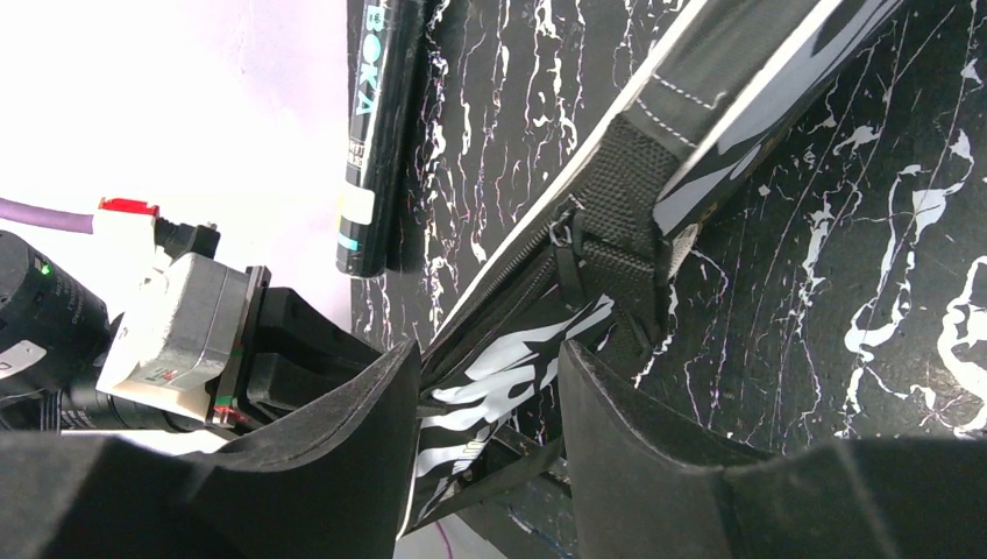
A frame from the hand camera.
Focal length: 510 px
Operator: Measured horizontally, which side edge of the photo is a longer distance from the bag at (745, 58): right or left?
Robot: Left.
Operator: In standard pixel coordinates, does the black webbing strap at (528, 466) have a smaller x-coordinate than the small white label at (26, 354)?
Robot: No.
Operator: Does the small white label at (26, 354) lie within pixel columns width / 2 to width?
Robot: No.
